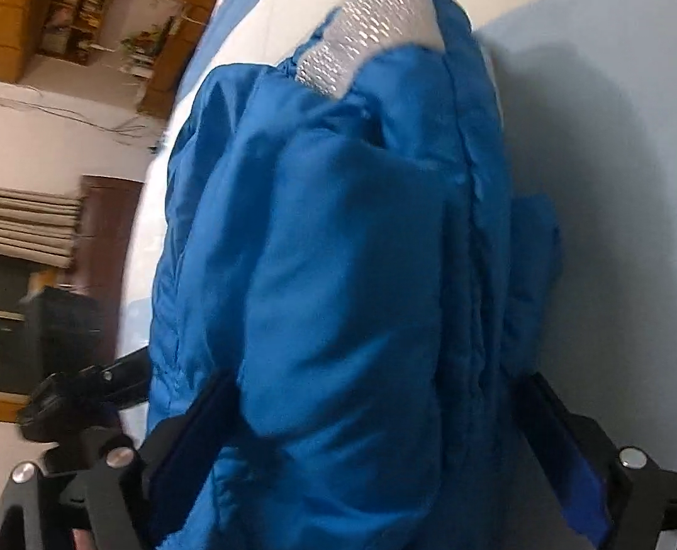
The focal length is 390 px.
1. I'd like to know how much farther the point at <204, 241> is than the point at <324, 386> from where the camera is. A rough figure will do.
3 cm
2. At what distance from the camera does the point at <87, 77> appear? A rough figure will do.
255 cm
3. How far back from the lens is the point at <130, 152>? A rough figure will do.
273 cm
